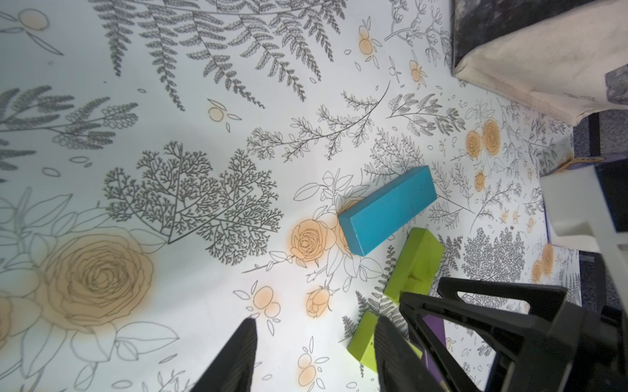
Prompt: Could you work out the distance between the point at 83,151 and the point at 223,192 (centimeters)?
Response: 6.0 cm

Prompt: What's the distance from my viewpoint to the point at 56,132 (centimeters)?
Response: 9.6 cm

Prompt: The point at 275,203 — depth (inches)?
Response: 5.6 in

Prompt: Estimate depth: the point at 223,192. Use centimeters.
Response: 12.8 cm

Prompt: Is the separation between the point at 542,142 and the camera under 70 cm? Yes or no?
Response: yes

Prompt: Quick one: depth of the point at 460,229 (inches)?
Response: 9.4 in

